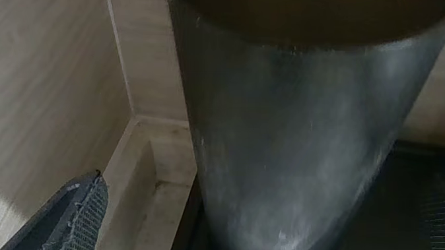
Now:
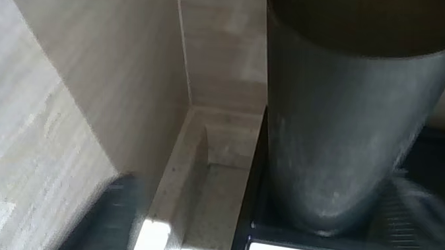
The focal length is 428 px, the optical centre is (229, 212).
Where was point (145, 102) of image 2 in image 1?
[53, 111]
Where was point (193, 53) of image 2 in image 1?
[130, 52]
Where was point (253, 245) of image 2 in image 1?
out of view
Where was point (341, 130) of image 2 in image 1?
[277, 153]
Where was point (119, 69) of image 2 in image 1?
[0, 68]
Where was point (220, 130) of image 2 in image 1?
[168, 143]
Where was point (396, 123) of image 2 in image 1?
[355, 144]
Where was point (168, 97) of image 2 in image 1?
[95, 105]
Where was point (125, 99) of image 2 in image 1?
[13, 108]
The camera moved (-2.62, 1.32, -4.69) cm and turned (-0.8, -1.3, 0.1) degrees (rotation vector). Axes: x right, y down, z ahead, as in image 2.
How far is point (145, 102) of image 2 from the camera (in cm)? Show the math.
In image 1: (53, 111)
Lens distortion: small
Without the rotation = (53, 111) rotated by (0.8, 1.3, -0.1) degrees = (63, 106)
Shift in x = 63 - 145 = -82 px
Pixels from centre = 63 - 229 = -166 px
Depth = (focal length * move right - pixels from centre * move ahead) / shift = (428 * (-2.62) - (-166) * (-4.69)) / (-82) = (-1121.36 - 778.54) / (-82) = -1899.9 / (-82) = 23.2 cm
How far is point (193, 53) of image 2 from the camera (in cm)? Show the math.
In image 1: (130, 52)
Lens distortion: small
Without the rotation = (130, 52) rotated by (0.8, 1.3, -0.1) degrees = (139, 46)
Shift in x = 139 - 193 = -54 px
Pixels from centre = 139 - 229 = -90 px
Depth = (focal length * move right - pixels from centre * move ahead) / shift = (428 * (-2.62) - (-90) * (-4.69)) / (-54) = (-1121.36 - 422.1) / (-54) = -1543.46 / (-54) = 28.6 cm
